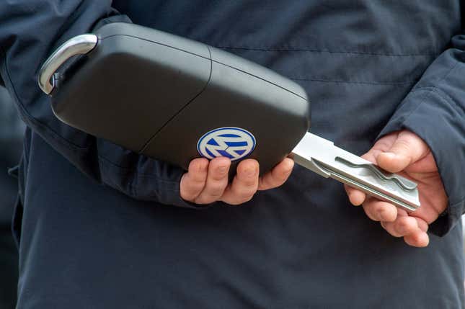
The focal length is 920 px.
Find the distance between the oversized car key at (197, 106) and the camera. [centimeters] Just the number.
80.5
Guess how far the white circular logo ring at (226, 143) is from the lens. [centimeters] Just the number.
83.2
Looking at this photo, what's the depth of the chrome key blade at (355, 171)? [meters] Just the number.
0.889
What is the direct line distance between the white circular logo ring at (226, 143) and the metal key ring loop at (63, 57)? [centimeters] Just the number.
16.7
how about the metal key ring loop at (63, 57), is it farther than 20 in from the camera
Yes
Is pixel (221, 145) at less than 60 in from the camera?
Yes
